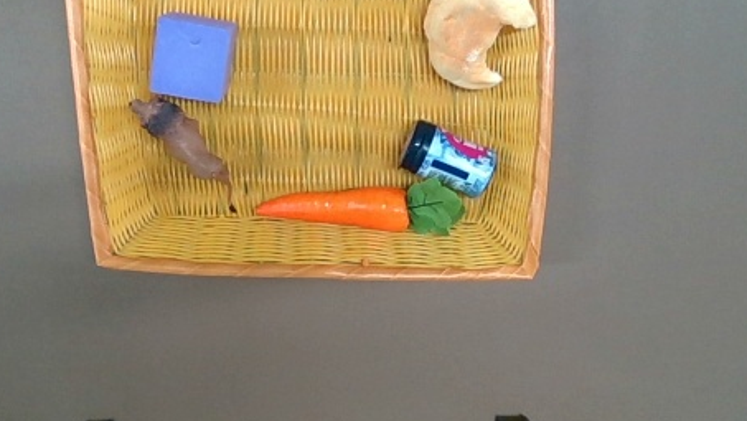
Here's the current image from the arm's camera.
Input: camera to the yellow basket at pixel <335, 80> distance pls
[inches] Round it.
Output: 23 inches
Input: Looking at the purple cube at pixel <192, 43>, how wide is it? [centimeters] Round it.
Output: 6 centimeters
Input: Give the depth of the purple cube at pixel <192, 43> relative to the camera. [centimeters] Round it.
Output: 52 centimeters
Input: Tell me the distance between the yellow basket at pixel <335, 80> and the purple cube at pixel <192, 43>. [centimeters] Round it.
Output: 13 centimeters
